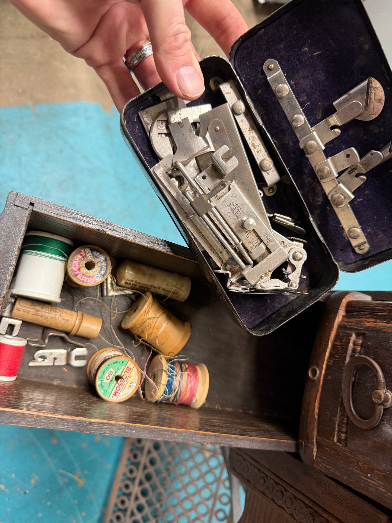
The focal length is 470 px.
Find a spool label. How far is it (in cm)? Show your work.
Pixel: (117, 379)
Edges: (104, 396), (132, 361)
Span in pixels = sqrt((132 - 104)^2 + (396 - 361)^2) = 45 px
True span: about 3.1 cm
Distance = focal length * true span / span in pixels = 470 * 3.1 / 45 = 32.4 cm
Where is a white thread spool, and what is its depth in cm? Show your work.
Pixel: (42, 266)
Edges: (33, 297), (50, 233)
Span in pixels = sqrt((50 - 33)^2 + (297 - 233)^2) = 66 px
True span: about 4.4 cm
Distance = focal length * true span / span in pixels = 470 * 4.4 / 66 = 31.3 cm
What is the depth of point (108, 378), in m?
0.321
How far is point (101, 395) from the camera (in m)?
0.318
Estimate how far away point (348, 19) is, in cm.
28.3
